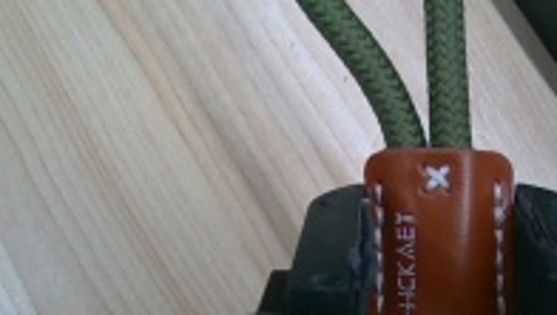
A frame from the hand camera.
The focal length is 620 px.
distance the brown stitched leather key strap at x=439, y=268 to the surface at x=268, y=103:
134 mm
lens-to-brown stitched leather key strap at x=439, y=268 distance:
92 mm
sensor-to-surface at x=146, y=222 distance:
213 mm
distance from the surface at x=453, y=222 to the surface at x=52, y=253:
158 mm
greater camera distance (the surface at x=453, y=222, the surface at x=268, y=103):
the surface at x=268, y=103
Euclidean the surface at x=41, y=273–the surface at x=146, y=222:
37 mm
